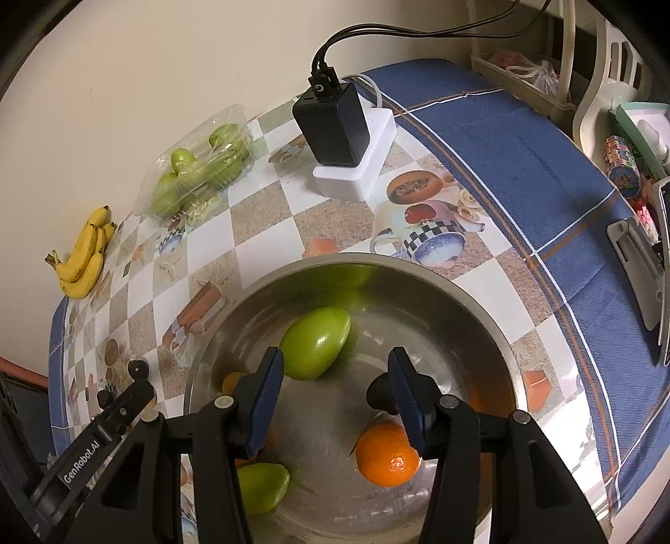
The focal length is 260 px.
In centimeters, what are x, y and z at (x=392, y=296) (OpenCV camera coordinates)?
(3.9, 0.6, 16.5)

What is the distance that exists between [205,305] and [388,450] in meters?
0.20

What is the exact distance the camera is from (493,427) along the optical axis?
0.211 feet

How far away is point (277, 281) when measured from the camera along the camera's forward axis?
0.573 ft

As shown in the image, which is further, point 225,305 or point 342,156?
point 225,305

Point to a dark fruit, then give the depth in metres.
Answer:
(379, 396), 0.139 metres

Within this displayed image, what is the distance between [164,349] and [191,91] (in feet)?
1.22

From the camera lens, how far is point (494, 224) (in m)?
0.17

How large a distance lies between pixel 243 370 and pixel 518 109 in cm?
43.9

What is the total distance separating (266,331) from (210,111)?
1.206 feet

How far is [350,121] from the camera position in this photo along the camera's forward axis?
0.527ft

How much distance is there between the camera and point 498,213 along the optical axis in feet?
0.58

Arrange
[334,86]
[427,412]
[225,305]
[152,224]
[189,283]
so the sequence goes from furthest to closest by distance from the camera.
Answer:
[152,224] > [189,283] > [225,305] > [334,86] > [427,412]

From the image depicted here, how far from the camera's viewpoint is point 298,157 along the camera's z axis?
26.3 centimetres

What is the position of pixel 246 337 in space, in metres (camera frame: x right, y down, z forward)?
(-0.067, 0.038, 0.186)

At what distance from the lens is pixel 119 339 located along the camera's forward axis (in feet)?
0.85

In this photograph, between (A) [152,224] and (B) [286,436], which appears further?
(A) [152,224]

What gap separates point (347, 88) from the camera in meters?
0.14

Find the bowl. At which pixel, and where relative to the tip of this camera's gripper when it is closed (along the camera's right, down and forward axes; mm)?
(482, 310), offset (82, -24, -2)
